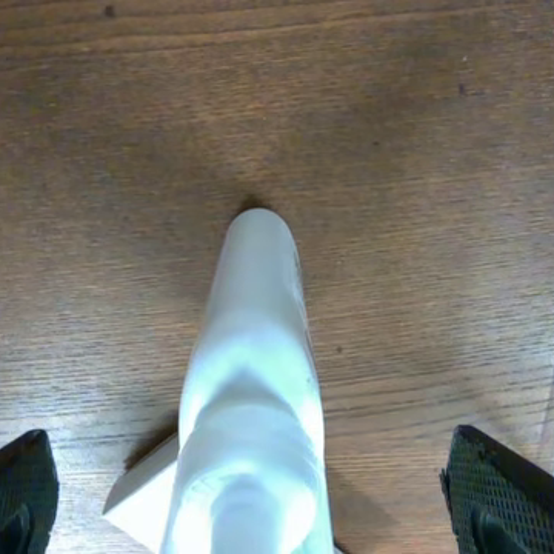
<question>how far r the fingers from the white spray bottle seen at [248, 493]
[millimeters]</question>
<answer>16 mm</answer>
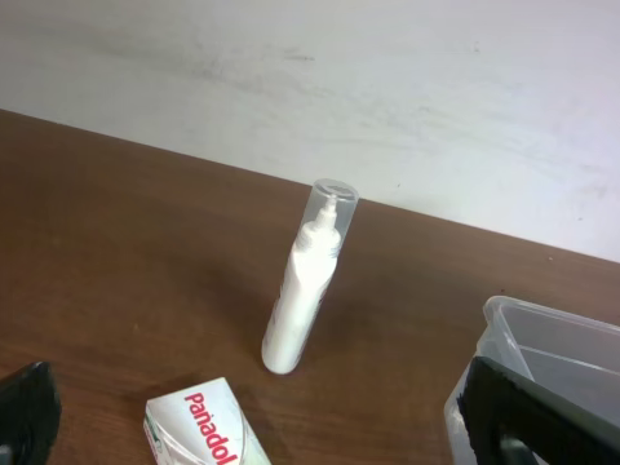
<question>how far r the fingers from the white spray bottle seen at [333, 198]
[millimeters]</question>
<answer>175 mm</answer>
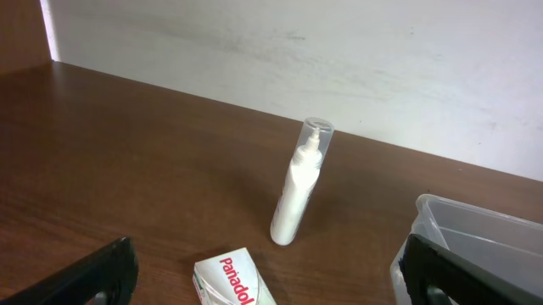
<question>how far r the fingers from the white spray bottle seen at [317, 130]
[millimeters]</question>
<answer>175 mm</answer>
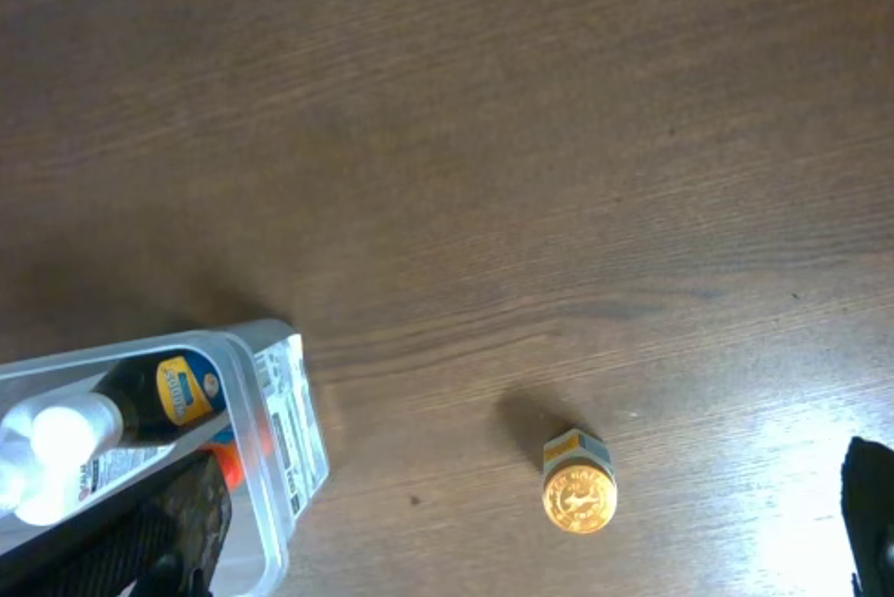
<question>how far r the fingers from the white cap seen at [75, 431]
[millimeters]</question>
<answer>252 mm</answer>
